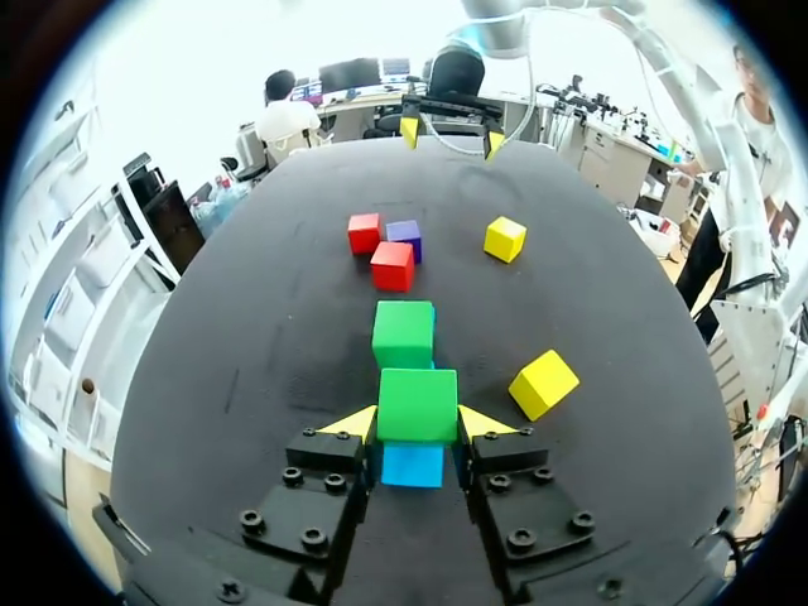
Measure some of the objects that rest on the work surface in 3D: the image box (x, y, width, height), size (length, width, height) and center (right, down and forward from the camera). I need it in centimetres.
1. yellow cube: [509, 350, 70, 72], [3.3, 3.0, 3.0], [8.8, 5.5, 15.0] cm
2. red cube: [371, 241, 44, 52], [3.2, 2.9, 3.1], [-0.7, -2.9, 23.0] cm

